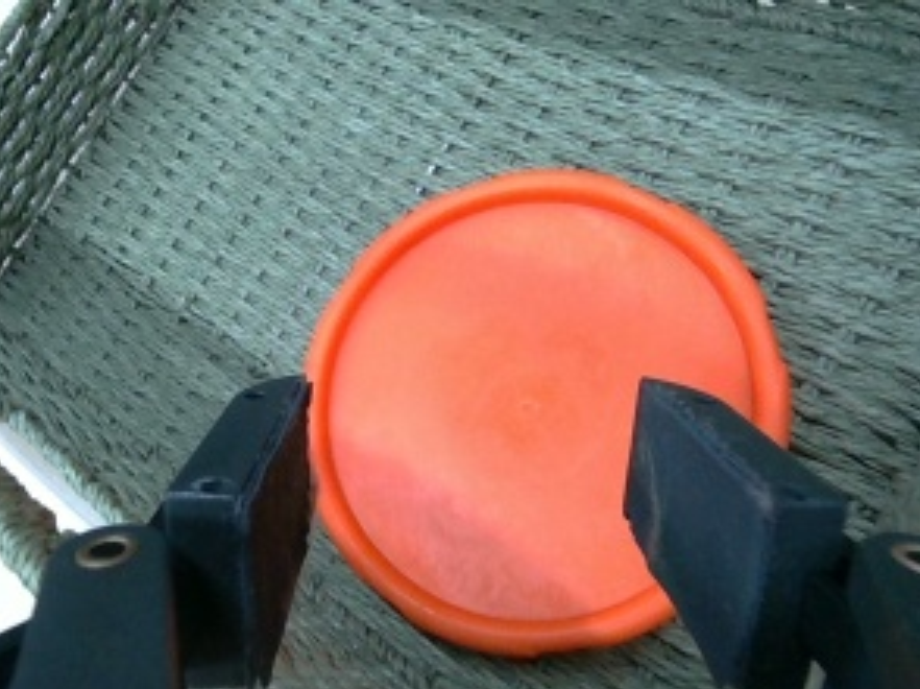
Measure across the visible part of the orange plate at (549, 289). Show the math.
Physical size ≈ 15.0 cm
Edges: (400, 613), (667, 204)
Apparent size = √((667 − 400)² + (613 − 204)²) = 488 px
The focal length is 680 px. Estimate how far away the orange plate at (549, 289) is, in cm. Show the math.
Distance from the camera = focal length × physical size ÷ apparent size = 680 × 15.0 ÷ 488 = 20.9 cm
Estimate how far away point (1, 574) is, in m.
0.306
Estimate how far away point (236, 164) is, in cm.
31.1
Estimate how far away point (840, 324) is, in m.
0.202
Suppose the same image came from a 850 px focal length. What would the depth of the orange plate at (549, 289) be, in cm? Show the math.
Distance from the camera = focal length × physical size ÷ apparent size = 850 × 15.0 ÷ 488 = 26.1 cm
